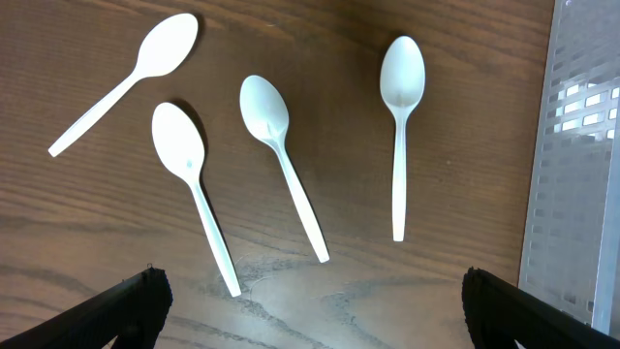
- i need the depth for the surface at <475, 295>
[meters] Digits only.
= 0.089
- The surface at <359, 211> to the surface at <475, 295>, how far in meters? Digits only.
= 0.178
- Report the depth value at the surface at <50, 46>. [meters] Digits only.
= 0.270
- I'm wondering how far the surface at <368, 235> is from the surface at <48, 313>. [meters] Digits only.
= 0.276
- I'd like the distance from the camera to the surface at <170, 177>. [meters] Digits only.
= 0.266
